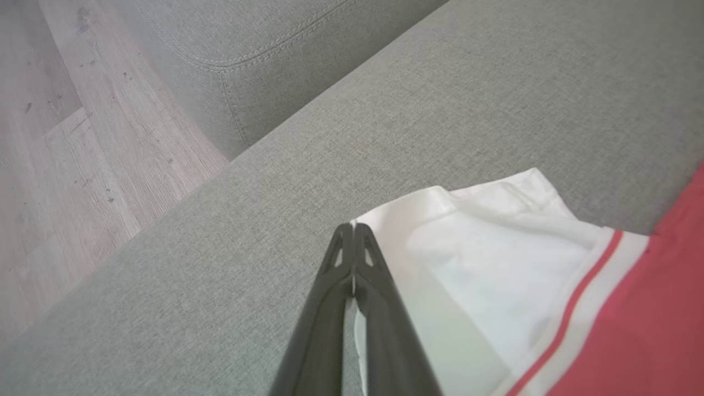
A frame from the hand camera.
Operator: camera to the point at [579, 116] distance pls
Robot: 16.4 cm
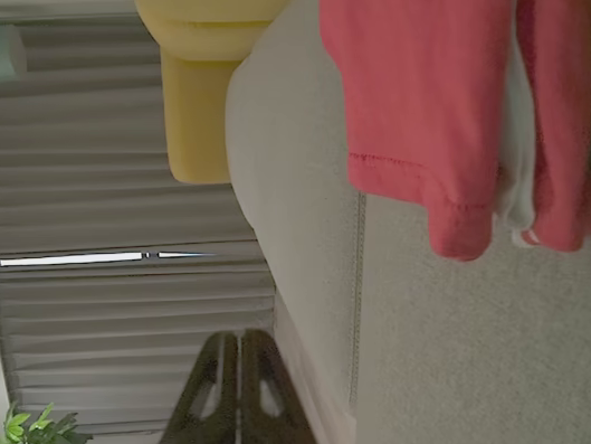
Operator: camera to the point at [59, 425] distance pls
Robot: 311.6 cm
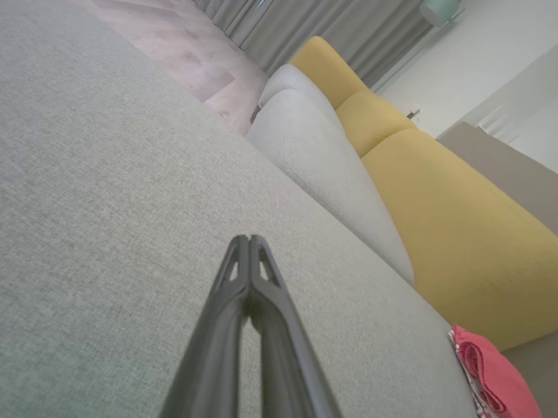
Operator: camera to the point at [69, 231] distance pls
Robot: 14.0 cm
